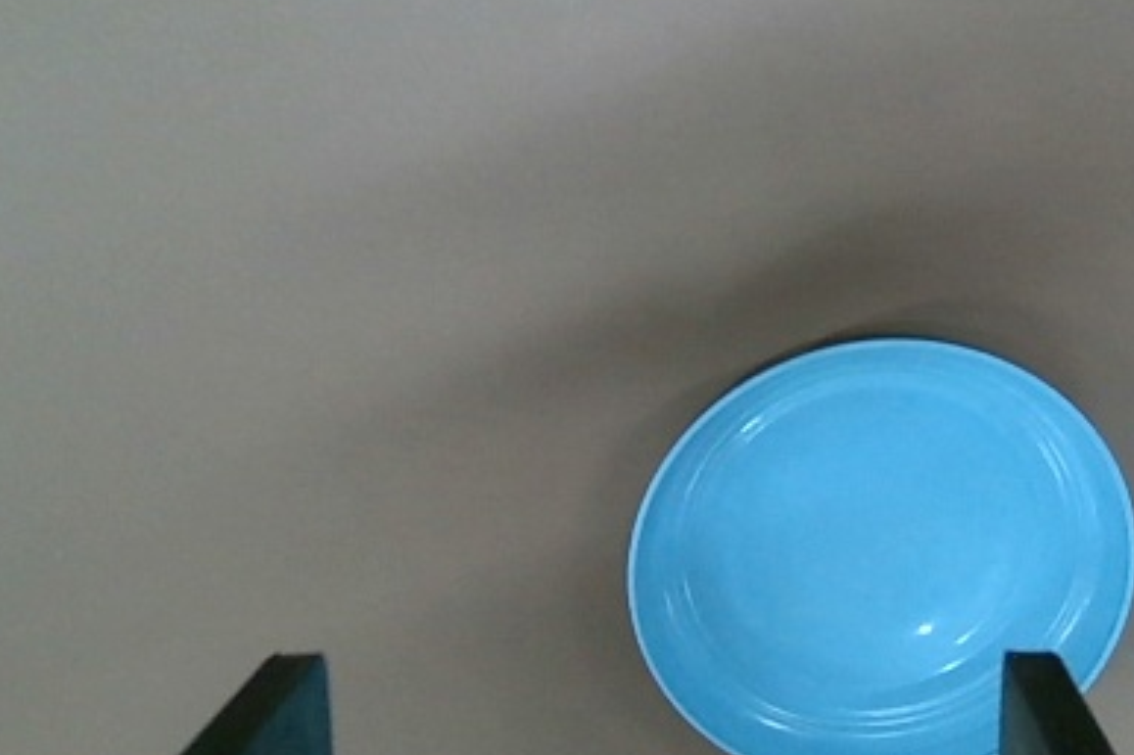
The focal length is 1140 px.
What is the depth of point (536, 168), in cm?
41.5
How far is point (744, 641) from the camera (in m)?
0.46
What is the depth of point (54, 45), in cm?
39.6
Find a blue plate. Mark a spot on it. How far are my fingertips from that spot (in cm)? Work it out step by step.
Where the fingertips would meet: pixel (669, 678), depth: about 16.4 cm
Blue plate: pixel (891, 512), depth: about 45.3 cm
Ahead = object depth - fingertip depth = 45.3 - 16.4 = 28.9 cm
Right of the fingertips: about 7.0 cm
Down from the fingertips: about 4.3 cm
Straight-line distance = sqrt(ahead^2 + right^2 + down^2) = sqrt(28.9^2 + 7.0^2 + 4.3^2) = 30.0 cm
